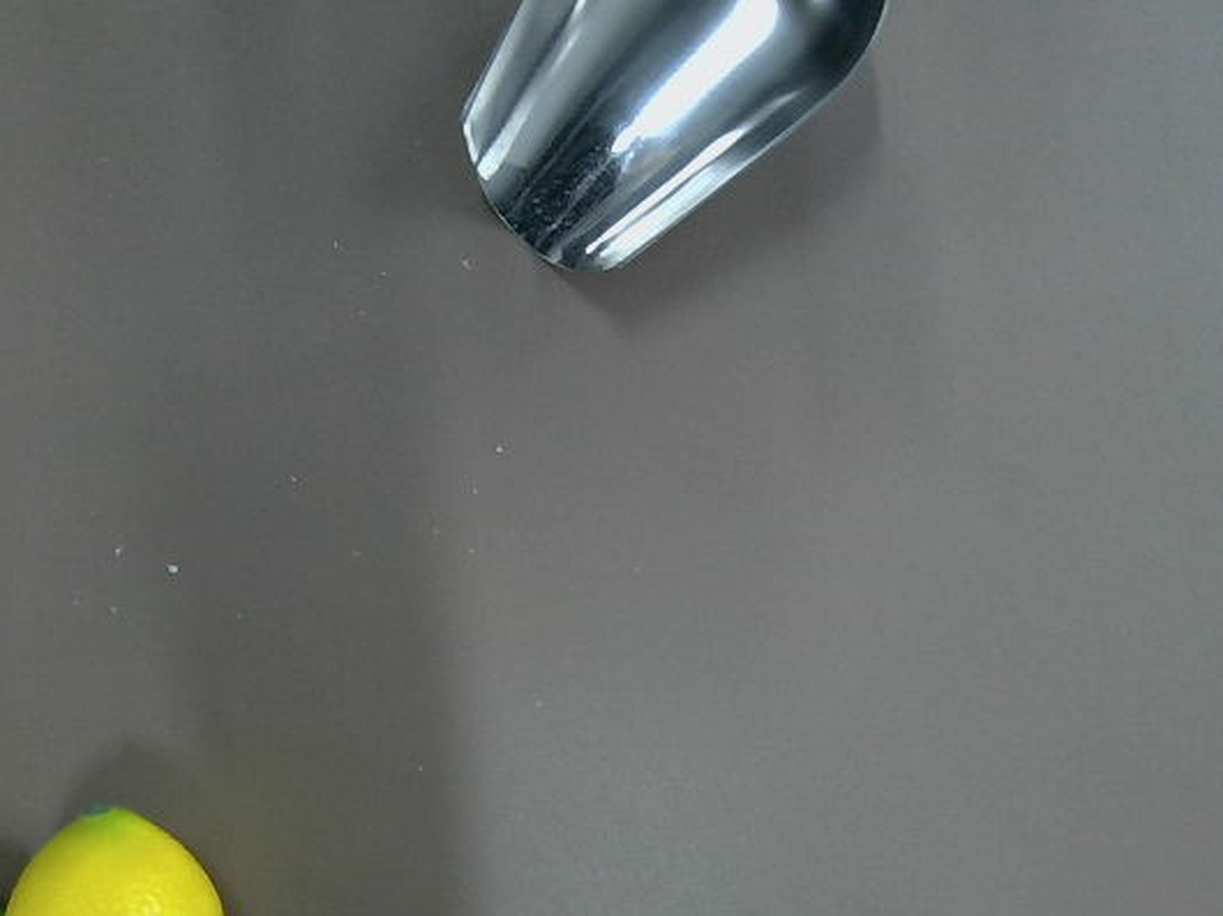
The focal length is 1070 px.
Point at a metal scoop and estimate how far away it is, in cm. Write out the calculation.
Location: (642, 79)
Opposite edges: (464, 114), (808, 114)
Span in the image = 808 - 464 = 344 px
Real span ≈ 10.7 cm
Distance from the camera = focal length × real span / span in the image = 1070 × 10.7 / 344 = 33.3 cm
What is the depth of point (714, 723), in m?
0.361
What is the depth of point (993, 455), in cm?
35.6
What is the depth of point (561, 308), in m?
0.355
